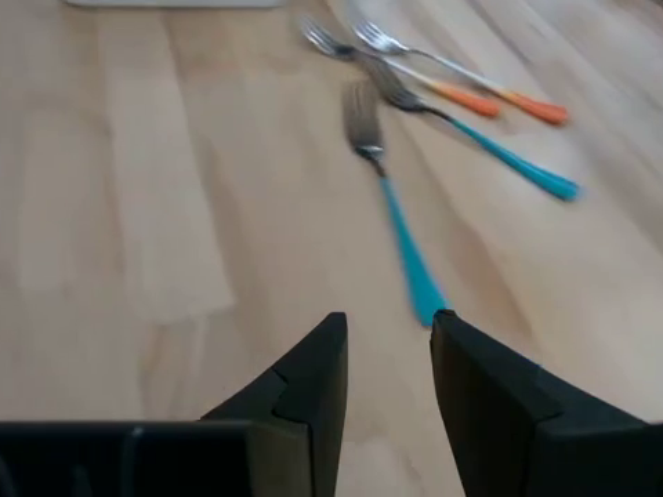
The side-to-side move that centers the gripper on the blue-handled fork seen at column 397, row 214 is 1.5 centimeters right.
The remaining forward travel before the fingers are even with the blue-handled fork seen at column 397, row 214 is 15.6 centimeters.
